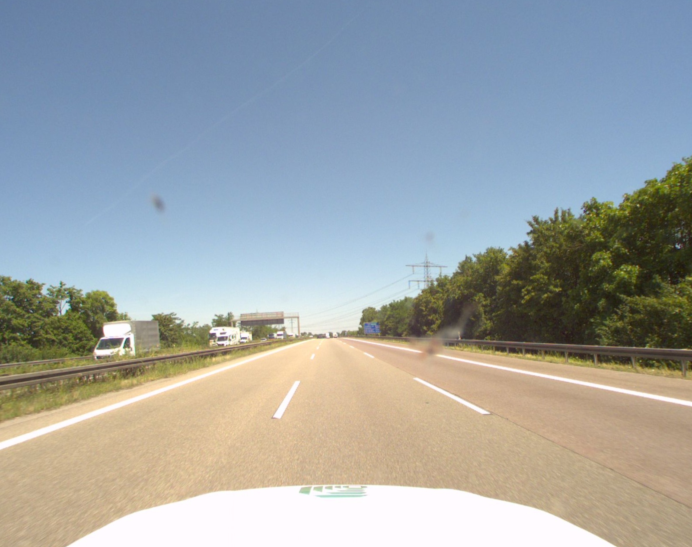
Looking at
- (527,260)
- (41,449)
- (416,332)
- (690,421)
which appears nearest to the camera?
(41,449)

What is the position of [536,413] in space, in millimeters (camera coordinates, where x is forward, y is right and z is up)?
(7249, 3328, -2422)

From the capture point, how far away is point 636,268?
2021 cm

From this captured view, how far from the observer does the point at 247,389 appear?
11.3 metres

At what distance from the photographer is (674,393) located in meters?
8.98

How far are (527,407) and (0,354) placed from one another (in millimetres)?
45819

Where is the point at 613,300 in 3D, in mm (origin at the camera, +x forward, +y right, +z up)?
(21565, 13378, -1407)

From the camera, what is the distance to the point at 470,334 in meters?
39.9

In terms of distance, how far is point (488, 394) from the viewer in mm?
9444

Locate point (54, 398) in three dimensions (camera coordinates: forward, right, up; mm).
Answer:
(10055, -7418, -3109)

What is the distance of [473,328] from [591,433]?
35271 mm

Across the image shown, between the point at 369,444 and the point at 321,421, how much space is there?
1.59 metres

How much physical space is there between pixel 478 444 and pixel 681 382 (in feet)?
28.4

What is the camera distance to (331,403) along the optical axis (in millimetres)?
8807

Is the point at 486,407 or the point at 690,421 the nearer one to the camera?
the point at 690,421

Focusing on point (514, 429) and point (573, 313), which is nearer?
point (514, 429)

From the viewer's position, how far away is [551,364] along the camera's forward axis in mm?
16705

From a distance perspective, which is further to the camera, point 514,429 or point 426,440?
point 514,429

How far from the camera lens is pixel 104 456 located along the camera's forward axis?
501cm

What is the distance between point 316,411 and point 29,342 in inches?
1942

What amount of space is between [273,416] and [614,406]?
6280 mm

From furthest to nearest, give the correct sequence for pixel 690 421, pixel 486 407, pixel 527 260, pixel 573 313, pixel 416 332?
pixel 416 332
pixel 527 260
pixel 573 313
pixel 486 407
pixel 690 421

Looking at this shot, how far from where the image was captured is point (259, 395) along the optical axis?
403 inches
